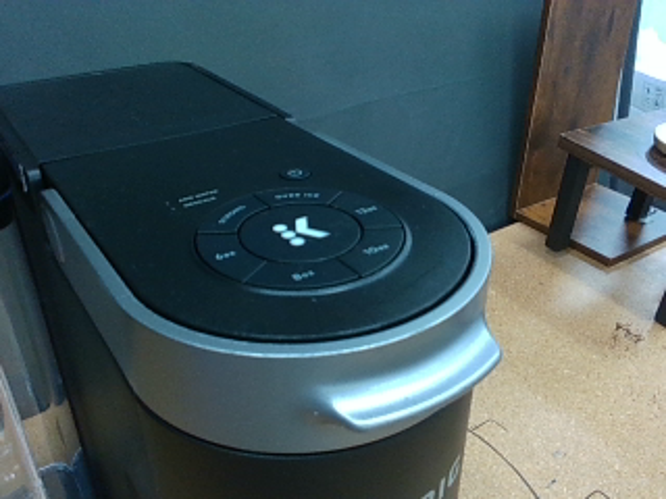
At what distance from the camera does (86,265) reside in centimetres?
19.8

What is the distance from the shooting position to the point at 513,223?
88.8cm

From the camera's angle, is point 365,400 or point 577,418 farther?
point 577,418

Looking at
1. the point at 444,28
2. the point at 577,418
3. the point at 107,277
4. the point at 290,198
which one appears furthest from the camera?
the point at 444,28

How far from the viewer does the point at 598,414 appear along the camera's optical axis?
1.836ft

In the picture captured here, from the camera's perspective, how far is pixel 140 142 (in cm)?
27.5

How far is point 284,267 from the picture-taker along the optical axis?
185mm

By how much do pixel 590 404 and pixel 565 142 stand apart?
0.987 ft

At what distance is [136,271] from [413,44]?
58.5 cm

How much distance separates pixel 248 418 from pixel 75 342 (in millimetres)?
126

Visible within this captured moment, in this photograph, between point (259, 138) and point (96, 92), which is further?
point (96, 92)

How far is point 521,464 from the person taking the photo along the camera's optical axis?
1.679 feet

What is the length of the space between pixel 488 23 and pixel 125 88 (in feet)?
1.744

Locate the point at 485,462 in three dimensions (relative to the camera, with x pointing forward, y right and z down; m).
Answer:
(0.513, 0.114, 0.171)

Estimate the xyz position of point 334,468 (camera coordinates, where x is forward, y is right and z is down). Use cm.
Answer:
(17.3, -0.3, 5.9)

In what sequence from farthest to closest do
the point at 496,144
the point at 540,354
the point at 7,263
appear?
the point at 496,144 → the point at 540,354 → the point at 7,263

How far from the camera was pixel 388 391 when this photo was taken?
6.22 inches

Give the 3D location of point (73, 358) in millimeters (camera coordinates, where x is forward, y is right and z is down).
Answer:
(276, -116, 47)

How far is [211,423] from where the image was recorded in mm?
168

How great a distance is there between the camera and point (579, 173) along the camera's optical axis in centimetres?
72.5

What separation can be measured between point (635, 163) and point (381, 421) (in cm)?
60.3

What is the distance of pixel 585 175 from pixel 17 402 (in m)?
0.626

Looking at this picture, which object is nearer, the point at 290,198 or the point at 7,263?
the point at 290,198
